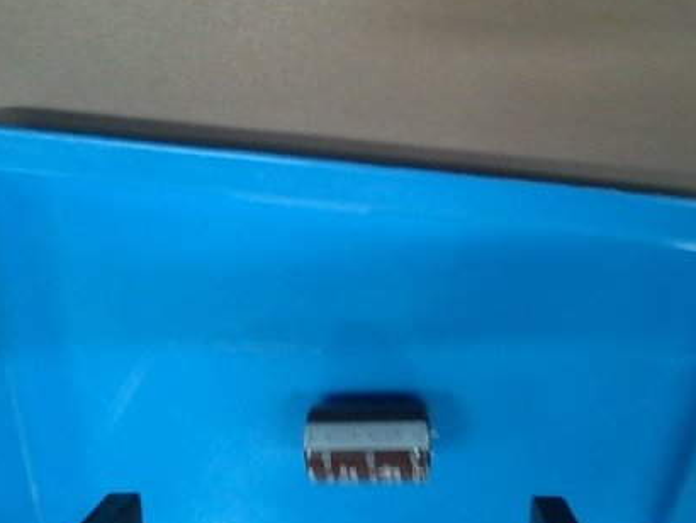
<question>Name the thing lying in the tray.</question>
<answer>A small brown and grey capacitor</answer>
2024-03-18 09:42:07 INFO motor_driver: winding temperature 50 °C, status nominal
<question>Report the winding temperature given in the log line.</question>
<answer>The winding temperature is 50 °C.</answer>
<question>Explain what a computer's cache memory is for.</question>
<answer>Cache memory keeps frequently used data close to the processor so it can be reached quickly.</answer>
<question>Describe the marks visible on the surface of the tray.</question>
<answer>Faint, pale scratches</answer>
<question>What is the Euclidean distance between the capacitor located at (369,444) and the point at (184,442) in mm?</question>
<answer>89 mm</answer>
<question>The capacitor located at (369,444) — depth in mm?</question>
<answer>247 mm</answer>
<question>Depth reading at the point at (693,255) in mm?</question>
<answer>222 mm</answer>
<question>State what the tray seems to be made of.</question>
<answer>Plastic</answer>
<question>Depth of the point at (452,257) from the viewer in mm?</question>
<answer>235 mm</answer>
